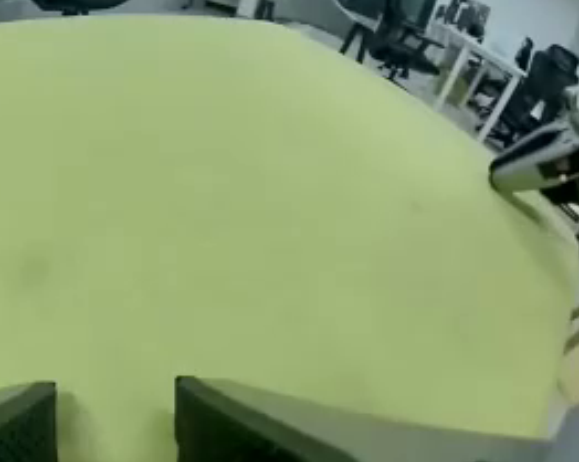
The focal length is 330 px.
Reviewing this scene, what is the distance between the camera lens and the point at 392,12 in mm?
2585

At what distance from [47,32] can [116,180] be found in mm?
310

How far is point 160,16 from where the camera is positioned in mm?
460

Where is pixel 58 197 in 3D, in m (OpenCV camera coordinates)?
(-0.122, -0.019, 0.150)

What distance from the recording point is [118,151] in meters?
0.197

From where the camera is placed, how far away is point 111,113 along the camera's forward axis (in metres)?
0.223

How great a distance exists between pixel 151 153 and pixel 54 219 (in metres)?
0.089

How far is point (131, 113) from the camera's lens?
0.233 metres

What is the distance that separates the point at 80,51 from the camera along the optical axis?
282 mm

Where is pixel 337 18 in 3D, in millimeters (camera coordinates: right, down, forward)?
(297, -973, 1536)

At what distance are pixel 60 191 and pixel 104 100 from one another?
0.390 ft

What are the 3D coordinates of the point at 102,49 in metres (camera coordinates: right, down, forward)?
(-0.188, -0.210, 0.303)

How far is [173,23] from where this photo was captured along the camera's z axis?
17.79 inches

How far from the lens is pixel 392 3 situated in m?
2.549

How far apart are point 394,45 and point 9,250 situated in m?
3.107

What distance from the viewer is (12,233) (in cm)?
12.2
